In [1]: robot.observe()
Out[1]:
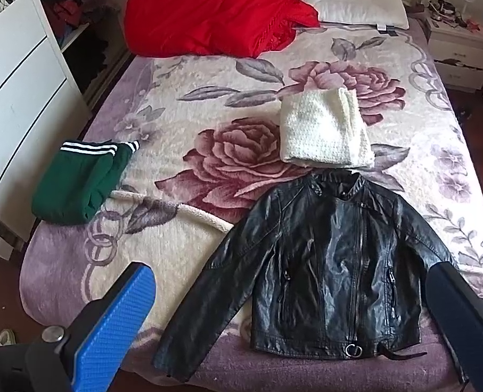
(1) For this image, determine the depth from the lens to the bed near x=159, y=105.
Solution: 1.102 metres
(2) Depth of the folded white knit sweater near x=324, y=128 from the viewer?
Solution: 0.835 metres
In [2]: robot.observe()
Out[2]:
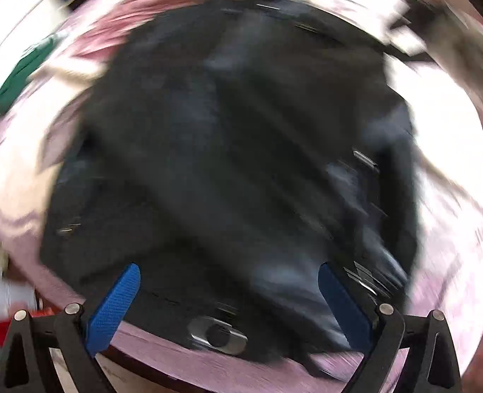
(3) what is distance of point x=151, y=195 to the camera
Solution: 0.179 metres
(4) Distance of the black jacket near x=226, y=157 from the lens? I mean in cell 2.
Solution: 0.181 metres
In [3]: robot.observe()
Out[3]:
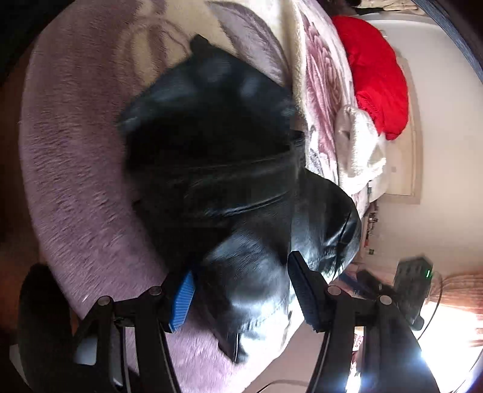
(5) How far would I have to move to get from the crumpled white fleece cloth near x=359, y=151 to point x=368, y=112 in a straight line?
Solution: 0.702 metres
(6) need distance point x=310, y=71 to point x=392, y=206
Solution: 1.614 metres
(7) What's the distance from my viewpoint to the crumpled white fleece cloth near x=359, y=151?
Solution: 0.423 metres
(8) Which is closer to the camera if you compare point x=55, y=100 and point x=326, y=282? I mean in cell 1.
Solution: Point x=326, y=282
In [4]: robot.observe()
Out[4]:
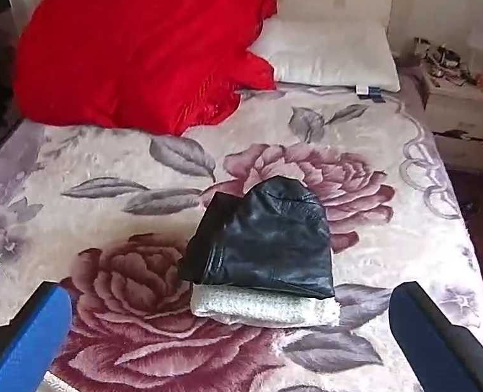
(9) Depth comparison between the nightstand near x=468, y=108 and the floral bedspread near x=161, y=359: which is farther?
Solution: The nightstand
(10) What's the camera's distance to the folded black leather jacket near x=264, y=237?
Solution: 0.615 metres
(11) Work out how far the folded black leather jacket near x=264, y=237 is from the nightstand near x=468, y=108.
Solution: 1.211 metres
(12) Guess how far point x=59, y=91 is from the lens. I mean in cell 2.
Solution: 0.252 metres
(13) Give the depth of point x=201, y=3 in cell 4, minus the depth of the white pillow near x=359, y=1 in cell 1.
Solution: -0.172 metres
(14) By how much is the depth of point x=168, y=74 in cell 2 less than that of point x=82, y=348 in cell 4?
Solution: 0.332 metres
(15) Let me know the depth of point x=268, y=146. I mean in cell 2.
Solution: 0.181 metres
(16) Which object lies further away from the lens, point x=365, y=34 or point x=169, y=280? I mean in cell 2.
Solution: Point x=365, y=34
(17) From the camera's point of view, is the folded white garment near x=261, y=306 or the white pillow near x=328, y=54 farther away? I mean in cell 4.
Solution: The white pillow
